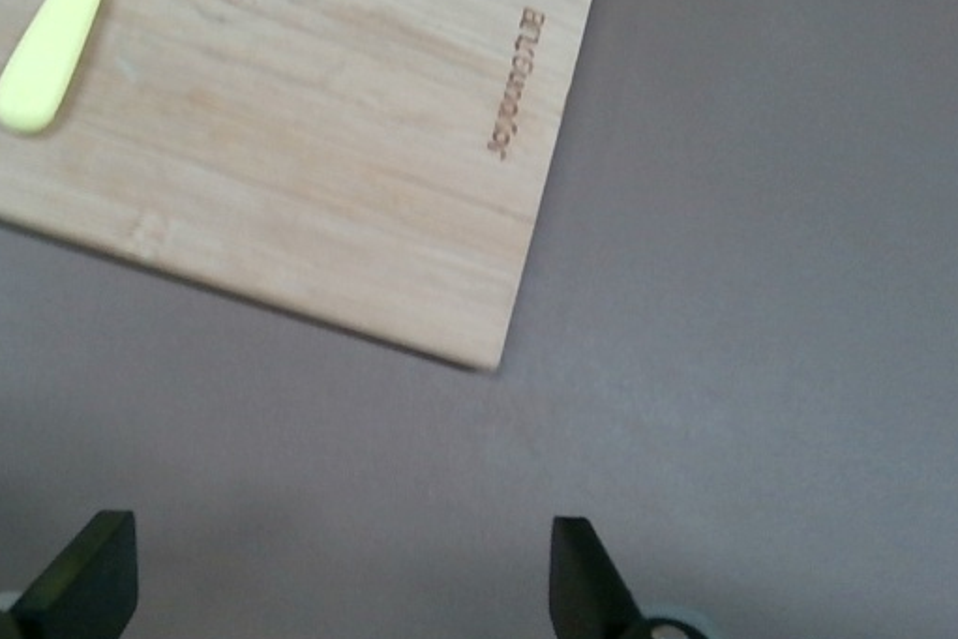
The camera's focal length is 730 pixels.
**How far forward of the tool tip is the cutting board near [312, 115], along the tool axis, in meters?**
0.134 meters

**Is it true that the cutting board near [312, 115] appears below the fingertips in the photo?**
no

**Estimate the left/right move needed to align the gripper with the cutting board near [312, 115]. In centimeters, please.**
left: 2.1 centimeters

